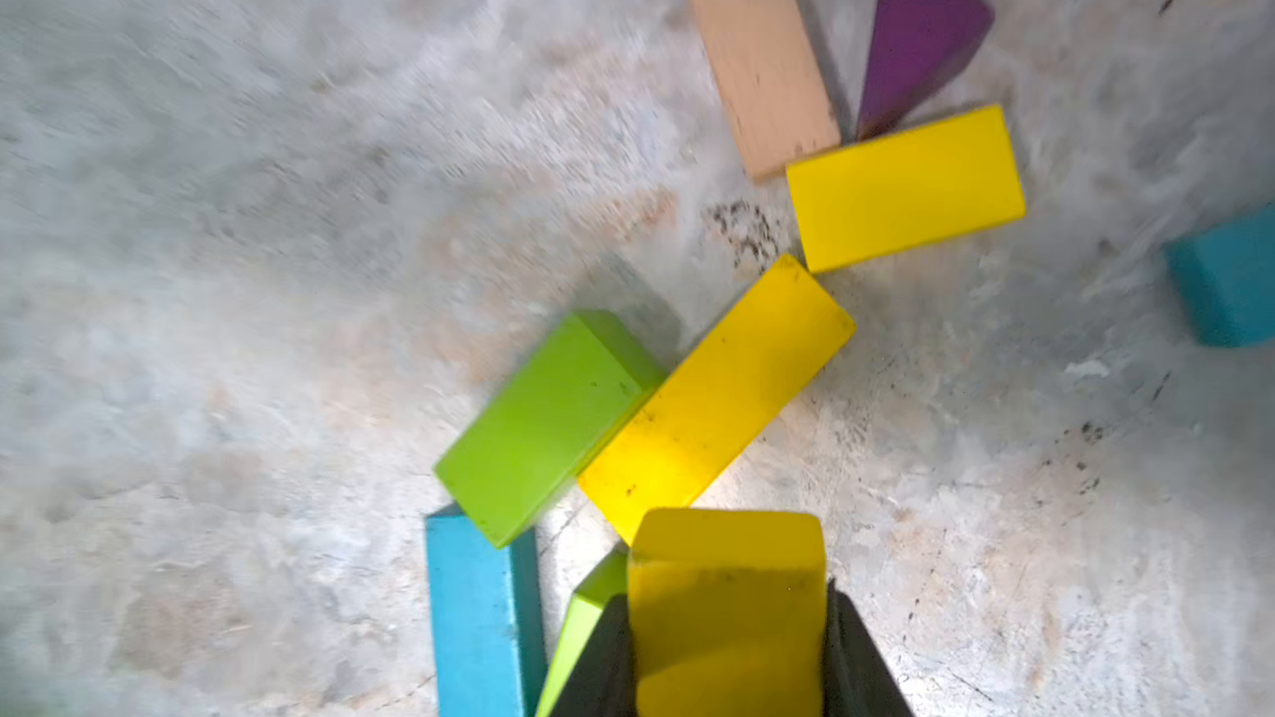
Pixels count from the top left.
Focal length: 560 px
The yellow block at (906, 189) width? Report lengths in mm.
~30 mm
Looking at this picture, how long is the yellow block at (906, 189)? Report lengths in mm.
~60 mm
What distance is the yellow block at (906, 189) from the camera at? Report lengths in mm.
~155 mm
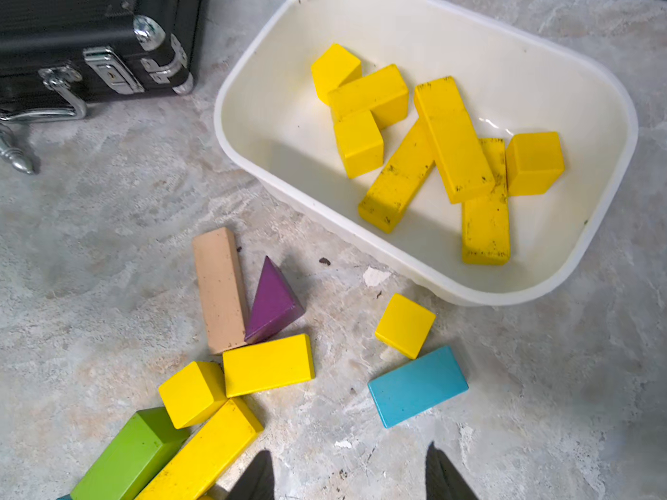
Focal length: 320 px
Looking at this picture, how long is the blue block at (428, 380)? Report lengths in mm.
~59 mm
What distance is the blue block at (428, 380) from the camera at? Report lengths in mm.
~212 mm
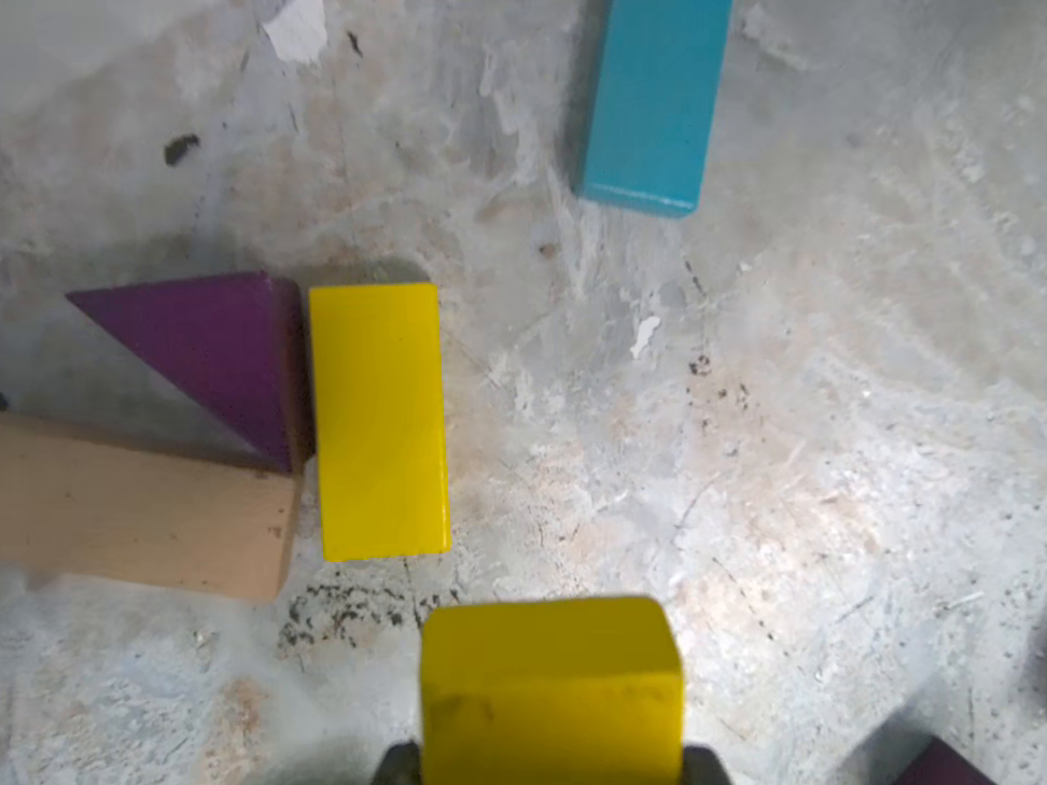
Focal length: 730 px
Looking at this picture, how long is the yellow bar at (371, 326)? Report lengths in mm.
~60 mm
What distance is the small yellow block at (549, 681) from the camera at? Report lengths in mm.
~77 mm
